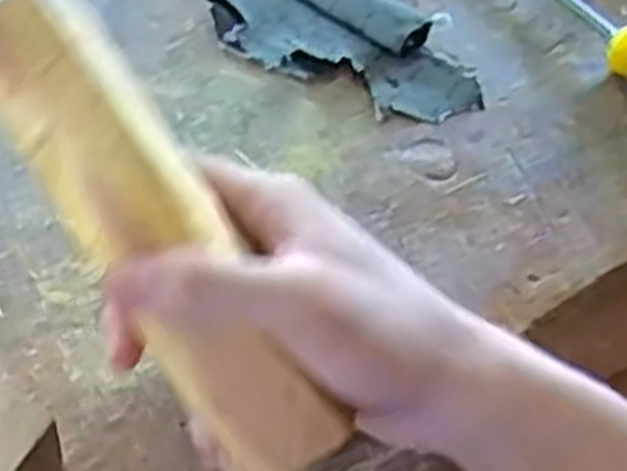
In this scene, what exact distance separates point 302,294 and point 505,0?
0.981ft

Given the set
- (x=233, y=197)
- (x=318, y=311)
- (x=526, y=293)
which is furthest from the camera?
(x=526, y=293)

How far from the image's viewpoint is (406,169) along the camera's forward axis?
454 millimetres

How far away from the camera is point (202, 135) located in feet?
1.47

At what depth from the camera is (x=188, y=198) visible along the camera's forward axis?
1.030 ft

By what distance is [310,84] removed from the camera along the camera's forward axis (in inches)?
18.71

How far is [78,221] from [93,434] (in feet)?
0.29

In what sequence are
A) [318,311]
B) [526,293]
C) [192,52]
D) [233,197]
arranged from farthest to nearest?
1. [192,52]
2. [526,293]
3. [233,197]
4. [318,311]

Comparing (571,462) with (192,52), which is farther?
(192,52)

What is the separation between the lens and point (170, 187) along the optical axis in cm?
31.0

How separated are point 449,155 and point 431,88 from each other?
1.63 inches

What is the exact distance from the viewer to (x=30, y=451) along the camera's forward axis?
0.32m

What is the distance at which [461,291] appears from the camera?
0.42 metres

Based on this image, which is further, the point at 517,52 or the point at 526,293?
the point at 517,52

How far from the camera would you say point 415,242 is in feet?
1.42

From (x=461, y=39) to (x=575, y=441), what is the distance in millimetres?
247

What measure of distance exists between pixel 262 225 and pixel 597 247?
0.17 metres

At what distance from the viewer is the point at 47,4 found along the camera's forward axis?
1.019 ft

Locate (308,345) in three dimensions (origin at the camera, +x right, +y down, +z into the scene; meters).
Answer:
(-0.002, 0.034, 0.306)

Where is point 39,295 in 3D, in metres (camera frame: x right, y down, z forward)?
(-0.109, 0.024, 0.386)

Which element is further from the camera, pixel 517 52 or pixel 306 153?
pixel 517 52

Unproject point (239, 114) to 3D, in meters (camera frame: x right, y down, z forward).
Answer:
(-0.034, -0.056, 0.458)

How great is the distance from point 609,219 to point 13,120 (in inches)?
10.59
